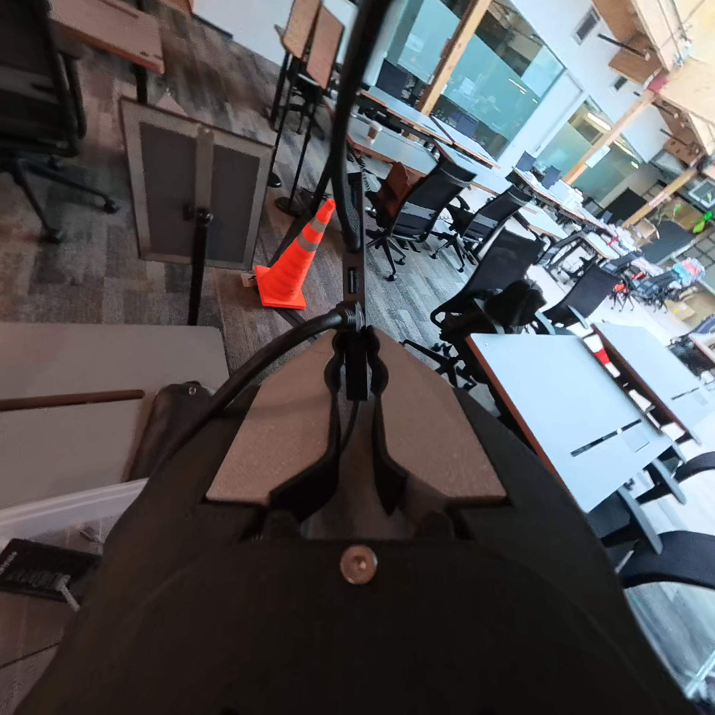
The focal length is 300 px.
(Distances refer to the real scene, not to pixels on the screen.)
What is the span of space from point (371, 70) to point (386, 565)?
22.207 ft

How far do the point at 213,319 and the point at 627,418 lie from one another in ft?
7.501

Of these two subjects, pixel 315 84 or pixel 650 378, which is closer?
pixel 650 378

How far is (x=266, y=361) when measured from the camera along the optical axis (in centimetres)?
10.1

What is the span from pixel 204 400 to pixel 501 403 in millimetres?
1113

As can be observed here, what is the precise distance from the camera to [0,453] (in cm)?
43.2

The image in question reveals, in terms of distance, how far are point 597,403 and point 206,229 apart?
1850 millimetres

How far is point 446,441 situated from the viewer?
77 mm

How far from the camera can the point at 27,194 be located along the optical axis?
1.391 metres

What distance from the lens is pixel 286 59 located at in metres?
3.106

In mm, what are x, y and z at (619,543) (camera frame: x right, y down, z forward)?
(1053, 746, 1206)

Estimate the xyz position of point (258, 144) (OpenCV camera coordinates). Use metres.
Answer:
(-0.192, -0.412, 0.580)

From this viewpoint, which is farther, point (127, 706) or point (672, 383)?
point (672, 383)

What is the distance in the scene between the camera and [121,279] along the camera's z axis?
151.6cm

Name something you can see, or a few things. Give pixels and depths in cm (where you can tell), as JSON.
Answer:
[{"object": "orange cone", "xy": [294, 267], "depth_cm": 175.3}, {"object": "thicker cable", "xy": [346, 116]}, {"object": "thin black USB hub", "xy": [354, 282], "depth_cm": 13.1}, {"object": "black cable", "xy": [301, 329]}]

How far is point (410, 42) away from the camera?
4.936 m

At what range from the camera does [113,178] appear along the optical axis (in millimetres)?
1905

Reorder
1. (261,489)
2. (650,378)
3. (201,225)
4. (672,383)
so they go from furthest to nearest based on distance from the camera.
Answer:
(672,383), (650,378), (201,225), (261,489)
